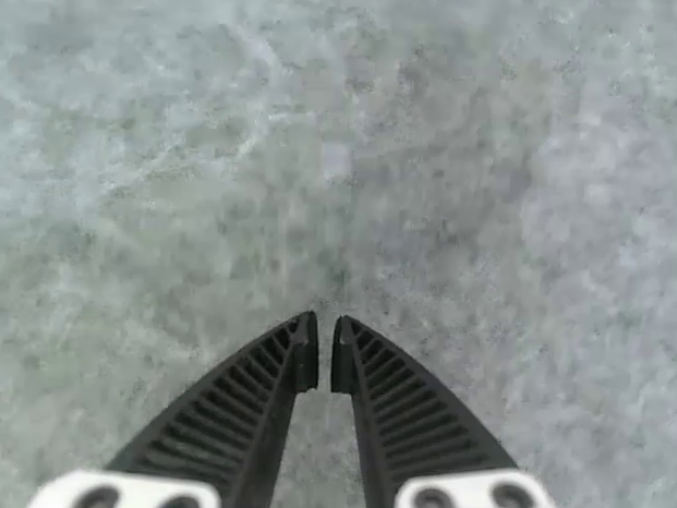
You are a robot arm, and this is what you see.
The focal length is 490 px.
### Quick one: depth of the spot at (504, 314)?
The range from the camera to the spot at (504, 314) is 152 mm.

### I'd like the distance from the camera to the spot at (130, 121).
Relative to the camera, the spot at (130, 121) sits at a depth of 146 mm.

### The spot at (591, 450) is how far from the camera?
The spot at (591, 450) appears at a camera distance of 150 mm.

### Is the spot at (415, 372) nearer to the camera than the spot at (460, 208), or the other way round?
Weighing the spot at (460, 208) against the spot at (415, 372) for camera distance, the nearer is the spot at (415, 372).

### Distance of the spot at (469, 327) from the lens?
The z-distance from the camera to the spot at (469, 327) is 151 mm.

